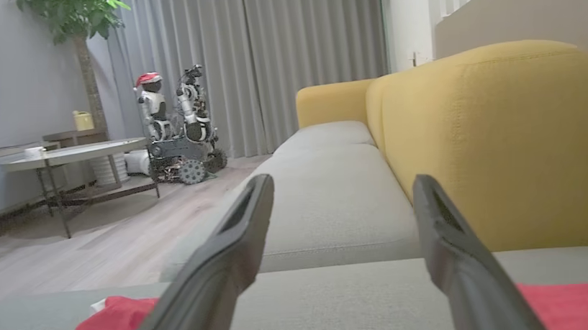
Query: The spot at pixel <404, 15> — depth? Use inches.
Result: Somewhere near 94.5 inches.
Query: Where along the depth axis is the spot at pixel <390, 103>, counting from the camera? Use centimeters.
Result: It's about 131.1 centimeters away.
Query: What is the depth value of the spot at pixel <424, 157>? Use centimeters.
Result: The depth is 73.0 centimeters.
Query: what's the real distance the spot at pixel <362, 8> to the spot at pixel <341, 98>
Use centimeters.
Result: Approximately 129.3 centimeters.
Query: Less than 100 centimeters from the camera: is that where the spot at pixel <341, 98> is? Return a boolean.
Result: false
